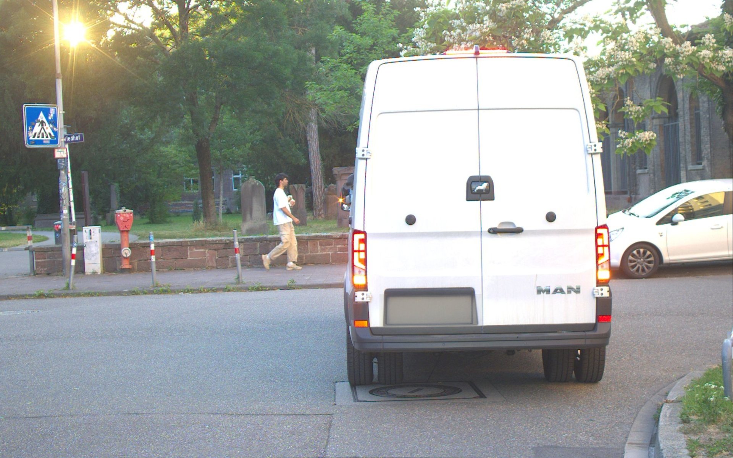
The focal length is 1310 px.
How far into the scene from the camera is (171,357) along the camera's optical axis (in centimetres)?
1277

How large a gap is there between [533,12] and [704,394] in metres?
14.6

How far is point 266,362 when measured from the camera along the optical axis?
12302 millimetres

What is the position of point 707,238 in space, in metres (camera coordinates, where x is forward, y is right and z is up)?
(21.72, 5.70, -0.23)

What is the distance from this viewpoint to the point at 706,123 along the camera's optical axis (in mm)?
42094

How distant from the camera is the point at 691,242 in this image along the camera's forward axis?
21.7 meters

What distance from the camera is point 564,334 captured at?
9.37 m

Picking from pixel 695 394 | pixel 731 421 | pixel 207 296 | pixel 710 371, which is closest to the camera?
pixel 731 421

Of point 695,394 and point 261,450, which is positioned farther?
point 695,394

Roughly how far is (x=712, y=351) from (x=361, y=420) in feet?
15.8

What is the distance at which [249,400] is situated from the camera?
32.5 feet

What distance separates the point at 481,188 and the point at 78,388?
12.7 ft

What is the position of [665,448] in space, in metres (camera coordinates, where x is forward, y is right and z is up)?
(8.05, 1.86, -1.37)

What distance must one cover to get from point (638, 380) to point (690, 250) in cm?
1144

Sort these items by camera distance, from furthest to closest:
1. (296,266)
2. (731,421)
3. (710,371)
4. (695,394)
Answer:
(296,266), (710,371), (695,394), (731,421)

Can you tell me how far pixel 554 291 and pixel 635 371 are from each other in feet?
7.64

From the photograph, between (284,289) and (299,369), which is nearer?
(299,369)

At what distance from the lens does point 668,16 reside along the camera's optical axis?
84.6ft

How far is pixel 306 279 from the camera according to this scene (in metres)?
23.3

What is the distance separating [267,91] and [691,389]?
106 feet

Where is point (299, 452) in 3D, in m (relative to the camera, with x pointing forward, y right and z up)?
(7.98, -0.39, -1.38)

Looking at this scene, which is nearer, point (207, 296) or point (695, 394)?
point (695, 394)

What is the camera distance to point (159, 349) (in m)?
13.5
